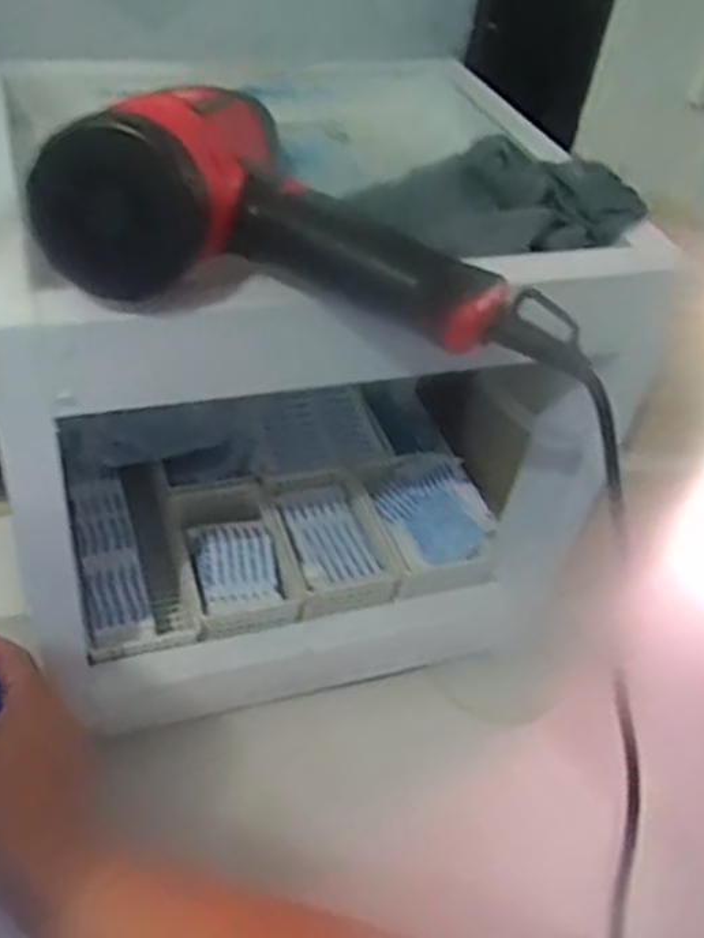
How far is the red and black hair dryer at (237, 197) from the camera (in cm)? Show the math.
Edge pixels: (52, 267), (563, 341)
Actual size ≈ 22.1 cm
Size in the image = √((563 - 52)² + (341 - 267)²) = 516 px
Focal length ≈ 860 px
Distance = focal length × actual size / size in the image = 860 × 22.1 / 516 = 36.8 cm
